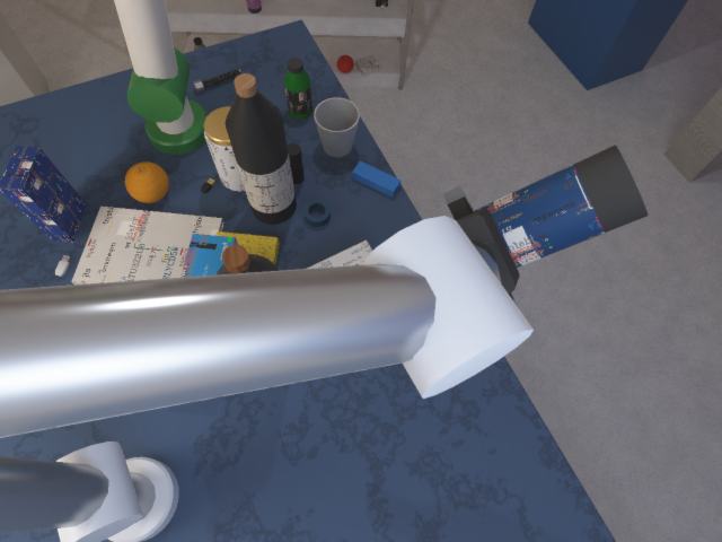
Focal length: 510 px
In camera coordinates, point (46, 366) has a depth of 21.2 centimeters.
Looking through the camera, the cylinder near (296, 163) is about 95.1 centimeters away.
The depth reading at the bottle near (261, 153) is 78.2 centimeters.
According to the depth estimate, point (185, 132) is 101.7 centimeters from the camera.
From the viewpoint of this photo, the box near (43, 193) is 84.5 centimeters away.
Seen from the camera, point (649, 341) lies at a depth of 158.0 centimeters.
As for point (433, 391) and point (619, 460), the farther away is point (619, 460).
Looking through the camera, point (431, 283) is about 31.6 centimeters away.
